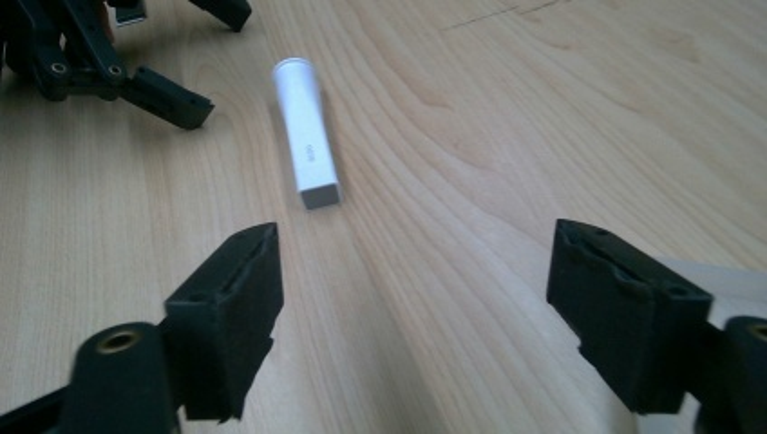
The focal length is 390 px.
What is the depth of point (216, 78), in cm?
25.5
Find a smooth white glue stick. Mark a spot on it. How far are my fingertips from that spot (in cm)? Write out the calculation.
Where the fingertips would meet: at (413, 239), depth ≈ 11.2 cm
Smooth white glue stick: at (293, 76), depth ≈ 21.4 cm
Forward = object depth - fingertip depth = 21.4 - 11.2 = 10.2 cm
Right of the fingertips ≈ -5.7 cm
Down from the fingertips ≈ -8.3 cm
Distance = sqrt(forward^2 + right^2 + down^2) = sqrt(10.2^2 + (-5.7)^2 + (-8.3)^2) = 14.3 cm
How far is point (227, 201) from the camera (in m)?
0.203
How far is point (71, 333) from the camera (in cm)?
17.0
